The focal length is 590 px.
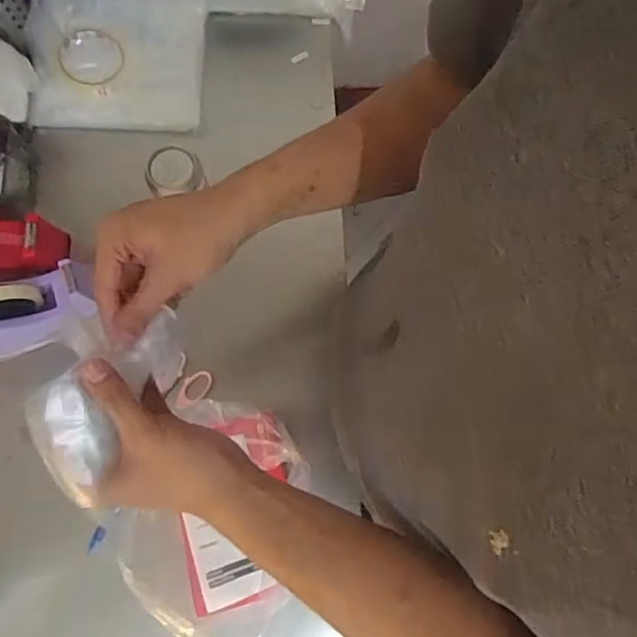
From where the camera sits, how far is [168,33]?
0.75 m

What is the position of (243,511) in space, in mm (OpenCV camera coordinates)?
(-45, 117, 369)

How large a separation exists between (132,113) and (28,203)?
174mm

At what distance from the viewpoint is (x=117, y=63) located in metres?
0.74

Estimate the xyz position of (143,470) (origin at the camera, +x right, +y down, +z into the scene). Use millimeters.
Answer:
(-107, 93, 371)

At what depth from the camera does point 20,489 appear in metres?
0.72

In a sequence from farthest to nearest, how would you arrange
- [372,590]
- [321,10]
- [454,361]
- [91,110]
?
[321,10] → [91,110] → [454,361] → [372,590]

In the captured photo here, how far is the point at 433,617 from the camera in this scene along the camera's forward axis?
351 mm

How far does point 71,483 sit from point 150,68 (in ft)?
1.88

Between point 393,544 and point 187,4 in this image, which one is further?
point 187,4

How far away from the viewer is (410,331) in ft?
1.80

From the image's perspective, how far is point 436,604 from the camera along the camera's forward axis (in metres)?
0.35

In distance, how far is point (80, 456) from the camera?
36.9 centimetres

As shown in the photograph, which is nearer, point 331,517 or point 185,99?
point 331,517

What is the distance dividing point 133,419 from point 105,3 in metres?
0.60

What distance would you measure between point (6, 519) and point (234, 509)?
1.511 feet

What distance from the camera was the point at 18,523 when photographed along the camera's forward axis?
69.7cm

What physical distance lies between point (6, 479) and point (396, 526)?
0.53 metres

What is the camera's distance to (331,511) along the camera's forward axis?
387 mm

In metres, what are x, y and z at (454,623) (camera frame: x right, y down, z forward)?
(0.078, 0.173, 0.348)

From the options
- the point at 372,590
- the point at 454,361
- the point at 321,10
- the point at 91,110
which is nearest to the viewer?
the point at 372,590

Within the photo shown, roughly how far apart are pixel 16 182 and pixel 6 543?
0.42 m
